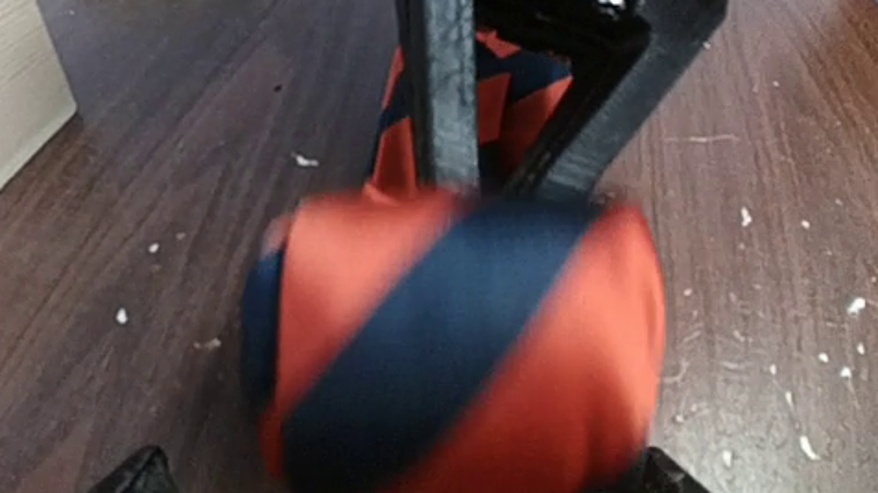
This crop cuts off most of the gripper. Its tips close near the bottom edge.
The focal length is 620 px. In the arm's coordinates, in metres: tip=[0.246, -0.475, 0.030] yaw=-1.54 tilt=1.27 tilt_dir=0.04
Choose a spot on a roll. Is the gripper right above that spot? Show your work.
Roll: at (460, 360)
Where the gripper would land: (398, 489)
Error right in the image ~ 0.009 m
Error up in the image ~ 0.008 m
Image right, in the arm's axes = (cos(yaw), sin(yaw)) = (cos(-1.54), sin(-1.54)) = (0.031, -1.000)
Image up, in the arm's axes = (-sin(yaw), cos(yaw)) = (1.000, 0.031)
Move = error right * image right + error up * image up = 0.009 * (0.031, -1.000) + 0.008 * (1.000, 0.031) = (0.008, -0.009) m
Target = tip + move = (0.246, -0.475) + (0.008, -0.009) = (0.254, -0.484) m
Distance to move = sqrt(0.008**2 + (-0.009)**2) = 0.012 m
Lined up (within 0.02 m)? 0.012 < 0.02, so yes
